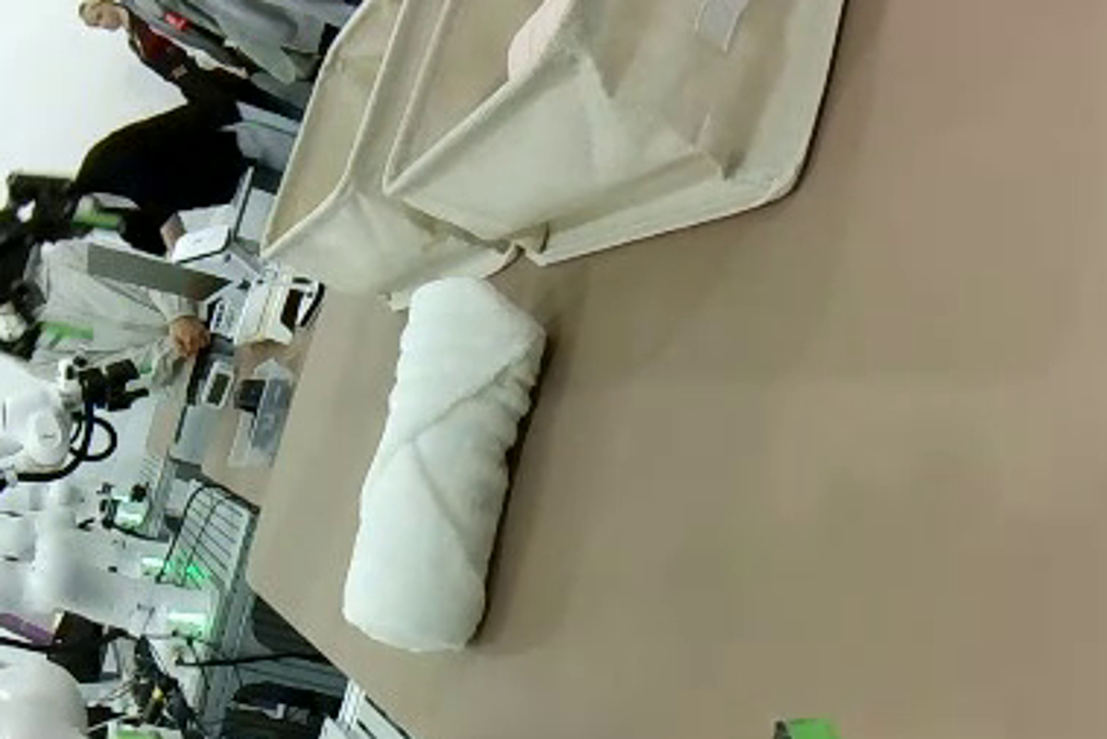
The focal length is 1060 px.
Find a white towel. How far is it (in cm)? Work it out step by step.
Position in the image: (448, 471)
Edges: (399, 648), (486, 281)
Apparent size = √((486 - 399)² + (648 - 281)²) = 377 px
Real size ≈ 21.6 cm
Depth = focal length × real size / apparent size = 1060 × 21.6 / 377 = 60.7 cm
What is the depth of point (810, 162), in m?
0.446
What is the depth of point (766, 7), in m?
0.441
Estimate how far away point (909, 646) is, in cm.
32.8
